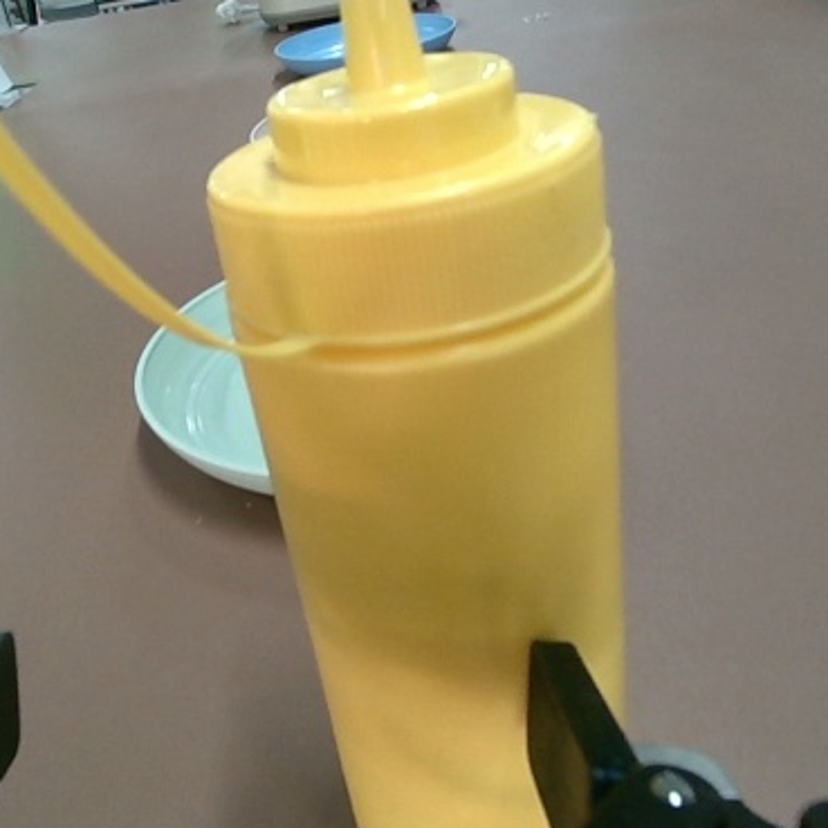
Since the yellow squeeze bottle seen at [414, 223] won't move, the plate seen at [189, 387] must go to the right in the image to meet it.
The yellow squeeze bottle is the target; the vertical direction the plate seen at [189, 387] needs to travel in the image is up.
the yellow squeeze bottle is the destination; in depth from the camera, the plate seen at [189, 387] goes closer
